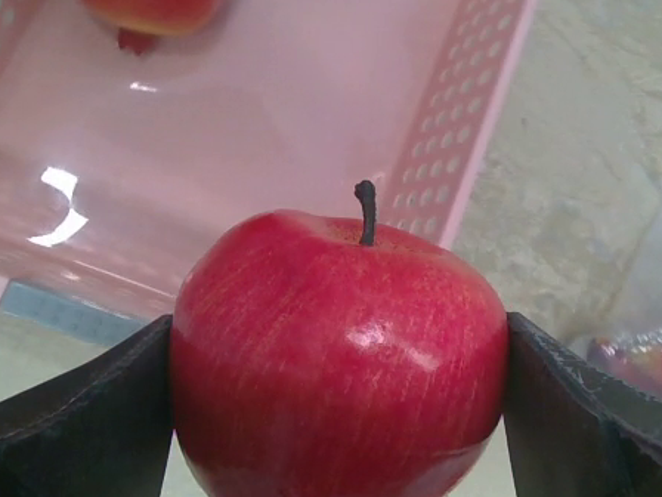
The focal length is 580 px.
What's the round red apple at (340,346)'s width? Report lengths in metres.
About 0.069 metres.
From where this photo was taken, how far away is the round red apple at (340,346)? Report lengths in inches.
About 4.0 inches.
